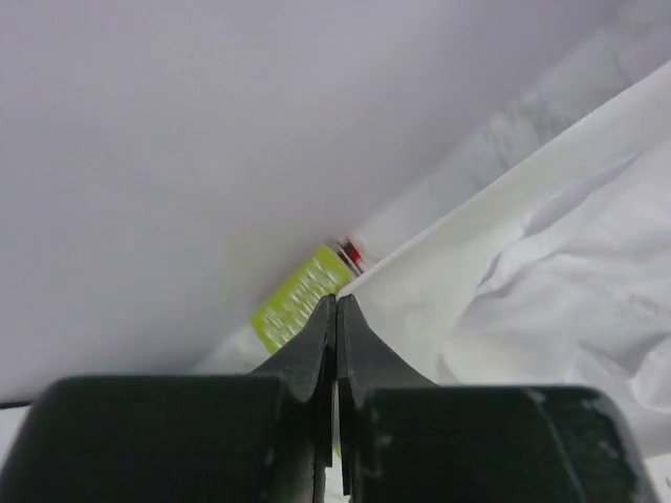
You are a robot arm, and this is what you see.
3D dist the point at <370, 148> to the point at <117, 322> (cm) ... 30
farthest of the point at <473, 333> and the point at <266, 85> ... point at <473, 333>
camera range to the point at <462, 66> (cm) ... 40
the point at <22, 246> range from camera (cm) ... 27
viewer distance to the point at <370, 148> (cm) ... 41
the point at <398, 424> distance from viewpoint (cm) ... 3
